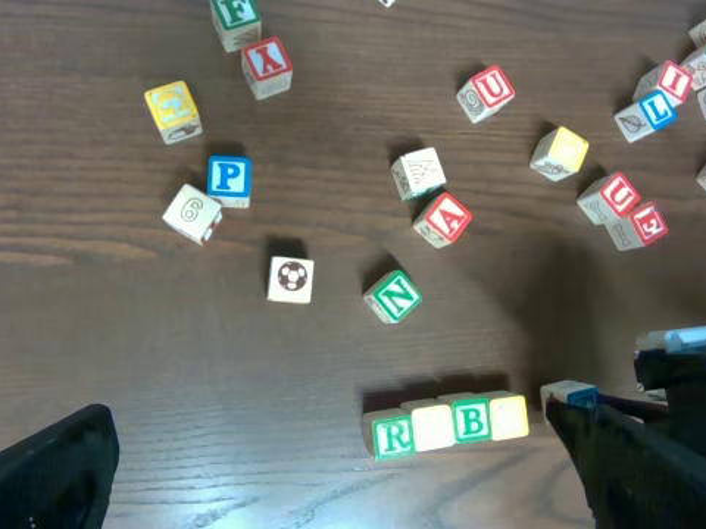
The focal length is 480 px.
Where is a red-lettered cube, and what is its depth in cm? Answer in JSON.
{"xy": [446, 218], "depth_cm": 36.7}
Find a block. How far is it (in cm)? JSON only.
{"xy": [171, 103], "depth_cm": 33.9}
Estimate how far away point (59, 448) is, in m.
0.078
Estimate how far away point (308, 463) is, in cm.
35.6
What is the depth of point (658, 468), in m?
0.071
